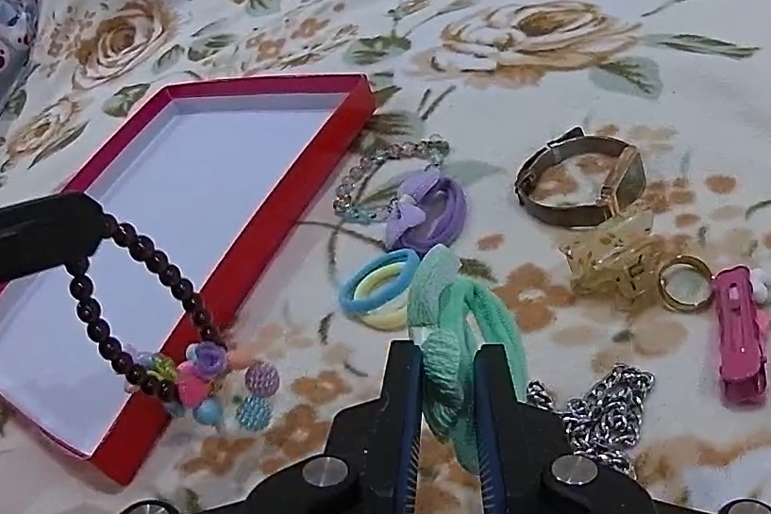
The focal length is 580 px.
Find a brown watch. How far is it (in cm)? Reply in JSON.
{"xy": [625, 185], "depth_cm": 25.8}
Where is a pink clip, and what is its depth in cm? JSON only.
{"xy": [745, 385], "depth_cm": 16.7}
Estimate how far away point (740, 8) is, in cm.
34.7
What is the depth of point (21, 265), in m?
0.122
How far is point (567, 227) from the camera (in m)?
0.261
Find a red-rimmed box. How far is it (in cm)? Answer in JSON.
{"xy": [216, 168], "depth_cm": 38.7}
